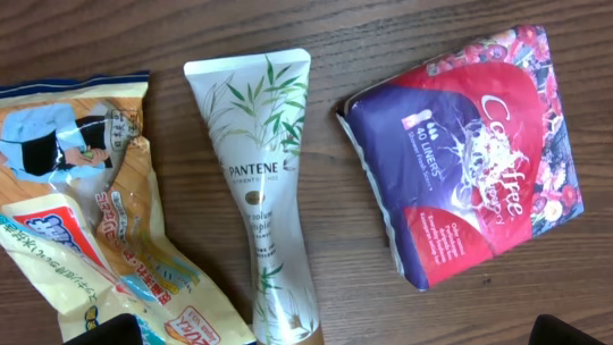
Prompt: Would lifting the packet at pixel [454, 126] straight up in the picture leave it on the right side of the image?
(A) yes
(B) no
Response: A

Prompt: To pan the camera from the tube toward the packet at pixel [454, 126], which way should it turn, right or left?
(A) right
(B) left
Response: A

Prompt: Would a small leftward step of the gripper, as seen by the wrist camera, shrink its side-to-side gap to the tube?
(A) no
(B) yes
Response: B

